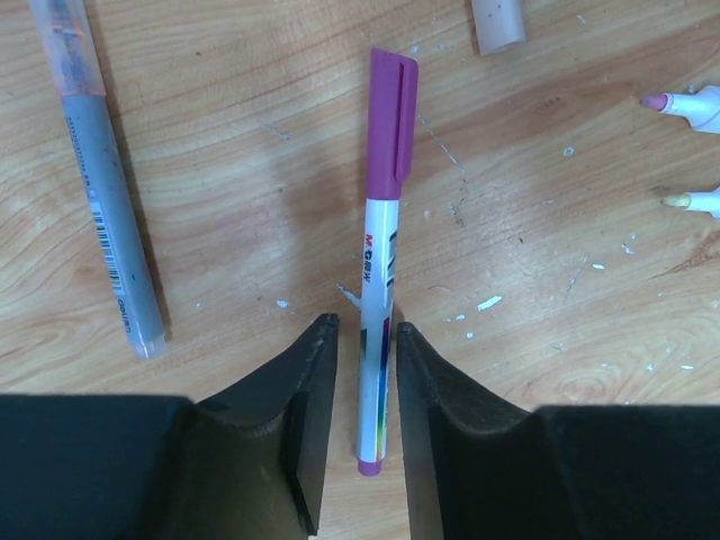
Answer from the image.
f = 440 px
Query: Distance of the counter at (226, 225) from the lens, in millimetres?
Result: 141
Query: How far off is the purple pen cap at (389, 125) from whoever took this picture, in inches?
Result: 4.9
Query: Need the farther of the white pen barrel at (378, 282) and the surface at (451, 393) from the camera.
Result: white pen barrel at (378, 282)
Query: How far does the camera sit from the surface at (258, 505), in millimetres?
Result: 60
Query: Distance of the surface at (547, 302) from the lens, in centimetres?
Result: 15.0
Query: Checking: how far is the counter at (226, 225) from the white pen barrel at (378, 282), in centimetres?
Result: 5.2
